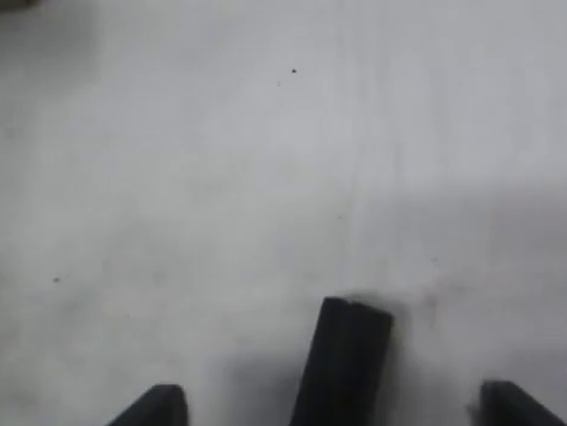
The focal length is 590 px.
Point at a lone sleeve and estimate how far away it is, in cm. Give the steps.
Pixel: (340, 373)
Edge pixels: (303, 369), (379, 389)
Apparent size = sqrt((379 - 303)^2 + (389 - 369)^2) = 79 px
Real size ≈ 1.9 cm
Depth = focal length * real size / apparent size = 590 * 1.9 / 79 = 14.2 cm
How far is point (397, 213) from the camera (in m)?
0.156
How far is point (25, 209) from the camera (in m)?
0.157
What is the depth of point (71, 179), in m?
0.159
